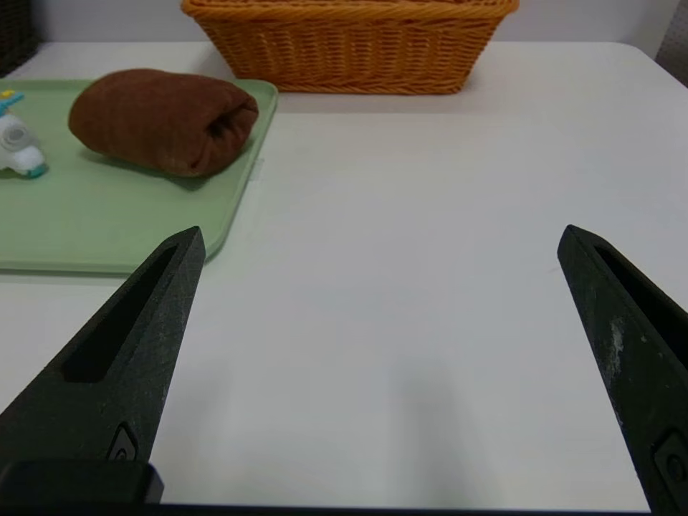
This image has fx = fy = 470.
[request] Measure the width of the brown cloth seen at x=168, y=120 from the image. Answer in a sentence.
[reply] The breadth of the brown cloth seen at x=168, y=120 is about 6.9 centimetres.
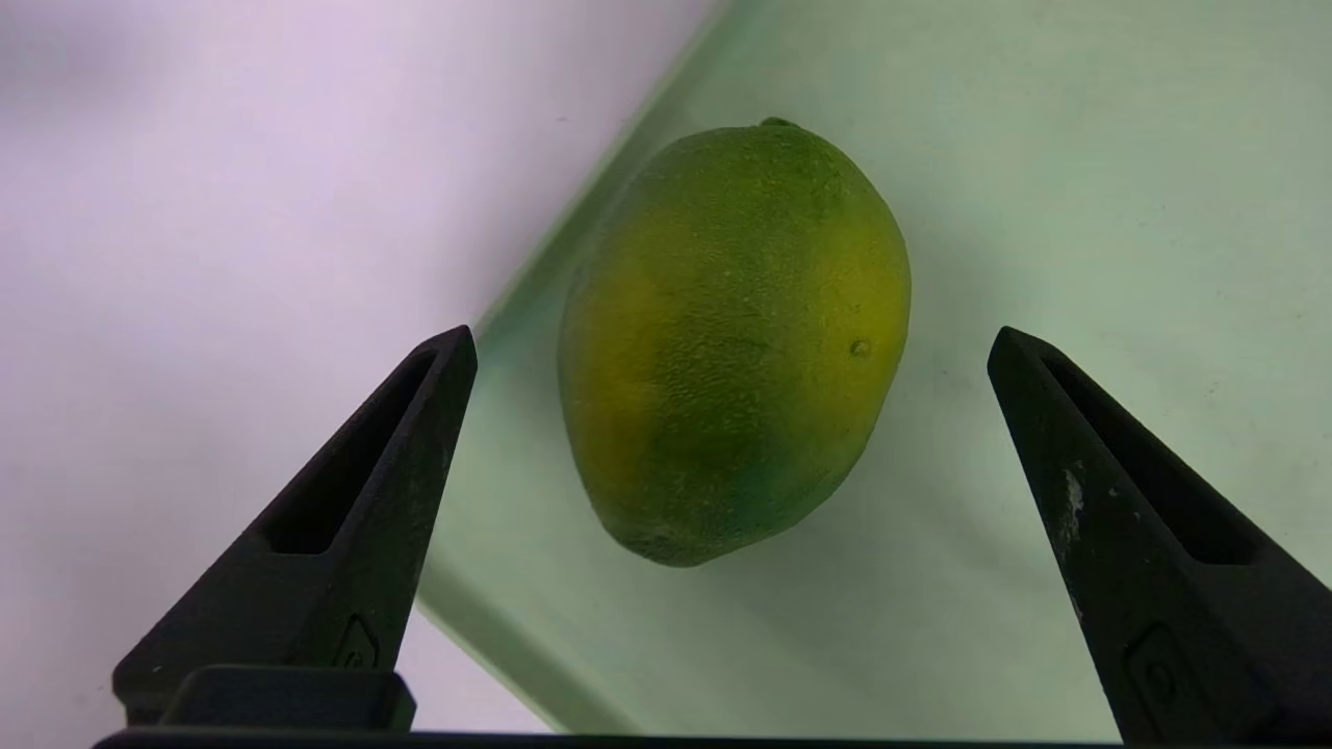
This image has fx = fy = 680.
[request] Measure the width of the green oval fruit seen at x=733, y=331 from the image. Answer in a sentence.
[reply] The breadth of the green oval fruit seen at x=733, y=331 is about 5.7 centimetres.
